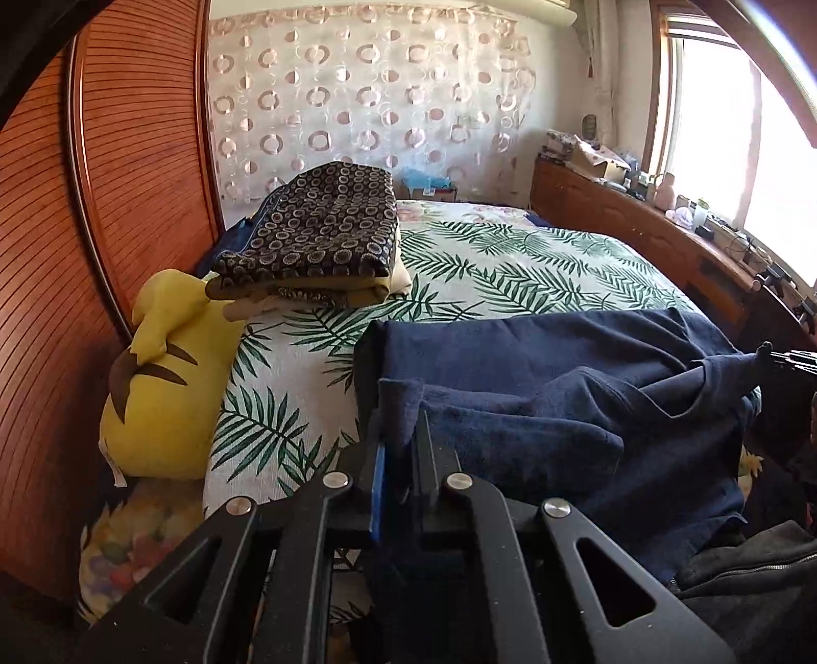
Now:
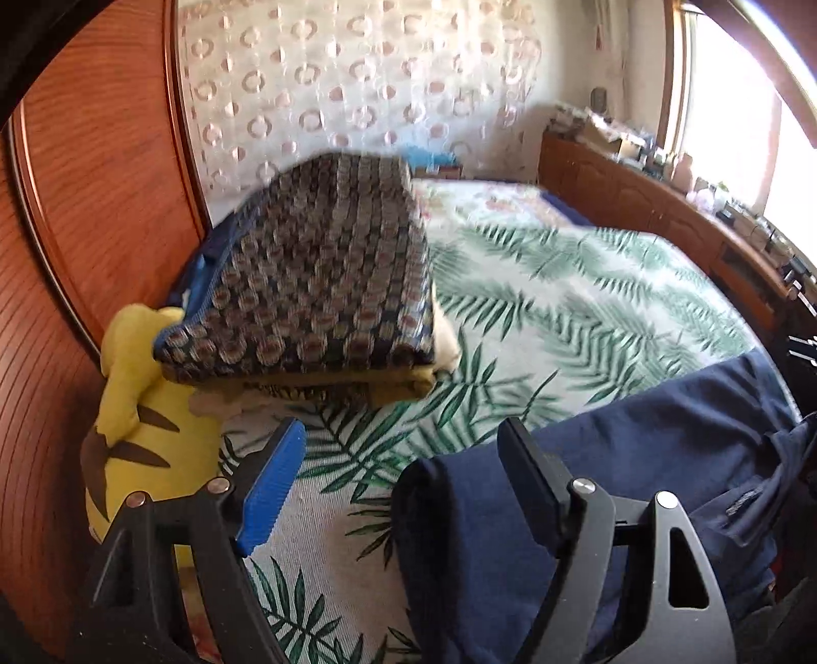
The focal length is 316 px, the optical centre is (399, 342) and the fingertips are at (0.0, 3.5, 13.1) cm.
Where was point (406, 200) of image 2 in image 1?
[386, 196]
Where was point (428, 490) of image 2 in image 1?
[374, 337]
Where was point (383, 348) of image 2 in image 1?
[356, 257]
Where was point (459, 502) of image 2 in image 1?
[394, 339]
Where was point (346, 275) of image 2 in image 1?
[340, 233]
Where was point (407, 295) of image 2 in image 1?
[375, 237]
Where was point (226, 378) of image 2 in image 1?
[257, 283]
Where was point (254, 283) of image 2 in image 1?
[279, 236]
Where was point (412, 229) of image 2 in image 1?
[387, 211]
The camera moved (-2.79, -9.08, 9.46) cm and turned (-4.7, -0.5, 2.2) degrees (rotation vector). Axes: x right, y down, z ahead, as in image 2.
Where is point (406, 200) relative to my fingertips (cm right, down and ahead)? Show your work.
Match in image 1: (386, 196)
Lens distortion: too large to triangulate
Depth ≈ 26.8 cm
Right of the camera ≈ 0.6 cm
Down from the camera ≈ -12.9 cm
Offset = (right, down, depth) - fingertips = (0.6, -12.9, 26.8) - (0.0, 3.5, 13.1) = (0.6, -16.4, 13.7) cm
Between the fingers? no
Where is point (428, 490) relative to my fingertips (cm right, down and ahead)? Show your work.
Match in image 1: (374, 337)
Lens distortion: small
Without the rotation = (374, 337) rotated by (4.7, 0.5, -2.2) degrees = (376, 312)
Disparity in y = 312 - 490 = -178 px
Pixels from centre = 312 - 342 = -30 px
Depth = (focal length * move down - pixels from centre * move ahead) / disparity = (316 * (-9.08) - (-30) * 9.46) / (-178) = (-2869.28 - (-283.8)) / (-178) = -2585.48 / (-178) = 14.5 cm
Right of the camera ≈ 1.4 cm
Down from the camera ≈ 7.3 cm
Offset = (right, down, depth) - fingertips = (1.4, 7.3, 14.5) - (0.0, 3.5, 13.1) = (1.4, 3.8, 1.4) cm
Between the fingers? no
